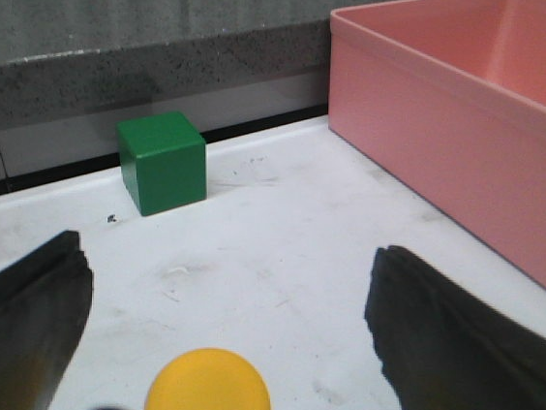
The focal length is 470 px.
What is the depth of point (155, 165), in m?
0.30
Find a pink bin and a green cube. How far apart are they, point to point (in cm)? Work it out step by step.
Pink bin: pixel (439, 82), depth ~ 29.6 cm
Green cube: pixel (160, 145), depth ~ 30.7 cm
Offset in the image plane ~ 18.0 cm
Depth offset = 30.7 - 29.6 = 1.1 cm
Total distance = sqrt(offset in the image plane**2 + depth offset**2) = sqrt(18.0**2 + 1.1**2) = 18.0 cm
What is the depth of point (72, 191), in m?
0.34
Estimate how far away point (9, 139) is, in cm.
32.3
